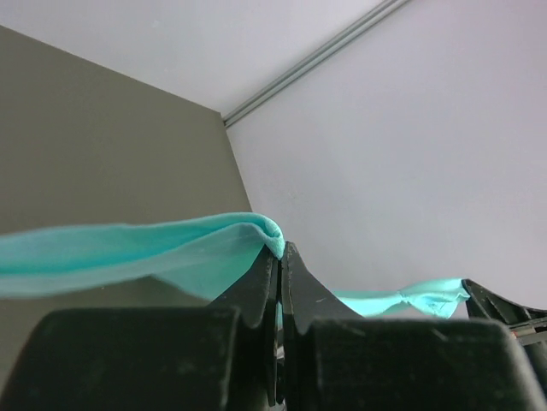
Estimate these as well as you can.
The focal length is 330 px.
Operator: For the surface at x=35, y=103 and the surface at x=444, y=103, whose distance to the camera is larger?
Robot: surface at x=444, y=103
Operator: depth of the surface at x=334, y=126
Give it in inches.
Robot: 37.6
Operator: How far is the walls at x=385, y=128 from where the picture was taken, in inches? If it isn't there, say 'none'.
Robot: 34.5
